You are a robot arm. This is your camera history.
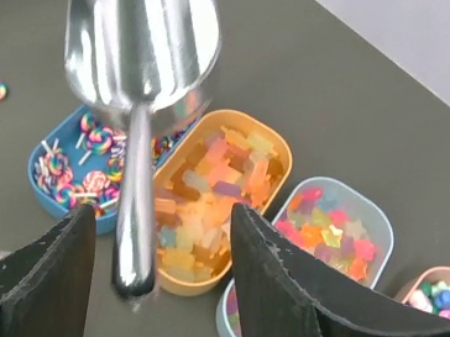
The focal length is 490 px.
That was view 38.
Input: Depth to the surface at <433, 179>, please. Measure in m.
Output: About 0.566 meters
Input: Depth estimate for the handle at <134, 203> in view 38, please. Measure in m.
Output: About 0.121 meters
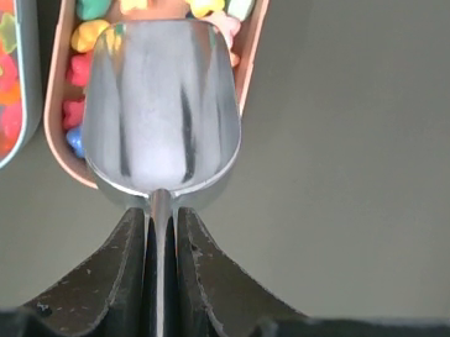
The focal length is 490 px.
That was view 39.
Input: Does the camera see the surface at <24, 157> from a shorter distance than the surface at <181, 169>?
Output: Nope
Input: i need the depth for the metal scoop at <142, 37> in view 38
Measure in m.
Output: About 0.181 meters
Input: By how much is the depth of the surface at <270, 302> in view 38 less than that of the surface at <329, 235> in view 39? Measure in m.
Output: 0.232 meters
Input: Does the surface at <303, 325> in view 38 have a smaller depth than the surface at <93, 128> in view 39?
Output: Yep
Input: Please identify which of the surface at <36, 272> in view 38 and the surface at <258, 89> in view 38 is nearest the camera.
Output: The surface at <36, 272> in view 38
